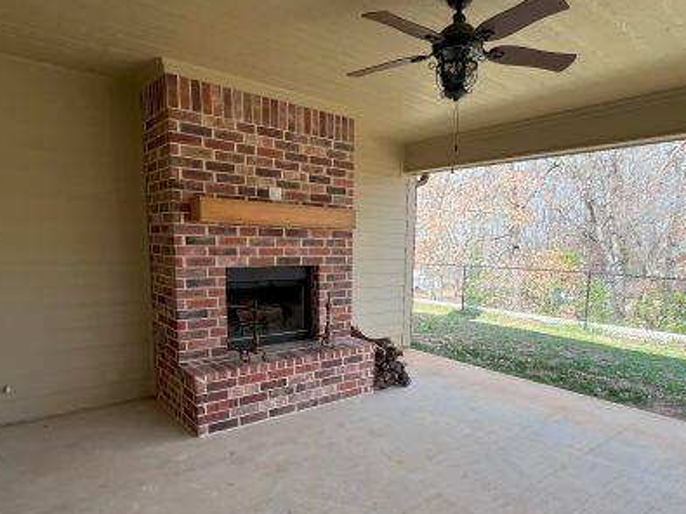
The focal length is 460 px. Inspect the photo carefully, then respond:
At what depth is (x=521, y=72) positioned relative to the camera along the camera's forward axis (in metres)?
3.24

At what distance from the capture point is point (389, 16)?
6.52 feet

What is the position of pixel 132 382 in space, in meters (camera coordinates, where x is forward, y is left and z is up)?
(3.68, 1.68, -1.04)

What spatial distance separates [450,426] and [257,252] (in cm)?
193

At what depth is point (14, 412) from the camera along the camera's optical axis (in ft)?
10.5

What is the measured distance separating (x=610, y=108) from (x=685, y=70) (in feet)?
2.30

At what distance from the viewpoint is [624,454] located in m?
2.70

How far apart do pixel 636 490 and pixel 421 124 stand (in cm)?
363

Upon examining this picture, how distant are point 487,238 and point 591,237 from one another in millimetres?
2220

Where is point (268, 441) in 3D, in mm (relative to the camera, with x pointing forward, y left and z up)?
(2902, 483, -1223)

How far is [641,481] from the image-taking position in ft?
7.71

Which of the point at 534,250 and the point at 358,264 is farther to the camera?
the point at 534,250

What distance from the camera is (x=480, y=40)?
2.17 metres

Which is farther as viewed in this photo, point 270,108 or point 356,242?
point 356,242

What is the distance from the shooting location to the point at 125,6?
8.37 ft

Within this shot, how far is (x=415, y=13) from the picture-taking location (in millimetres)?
2486

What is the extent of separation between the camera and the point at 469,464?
256cm

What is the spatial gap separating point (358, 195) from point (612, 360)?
353cm

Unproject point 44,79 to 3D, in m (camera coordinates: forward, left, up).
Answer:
(3.39, 2.01, 1.17)

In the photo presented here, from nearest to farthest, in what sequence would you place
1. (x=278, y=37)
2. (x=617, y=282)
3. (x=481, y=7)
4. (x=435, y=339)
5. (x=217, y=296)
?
(x=481, y=7)
(x=278, y=37)
(x=217, y=296)
(x=435, y=339)
(x=617, y=282)

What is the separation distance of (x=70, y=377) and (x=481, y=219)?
30.1ft

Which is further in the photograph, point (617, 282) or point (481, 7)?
point (617, 282)

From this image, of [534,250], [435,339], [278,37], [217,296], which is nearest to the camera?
[278,37]
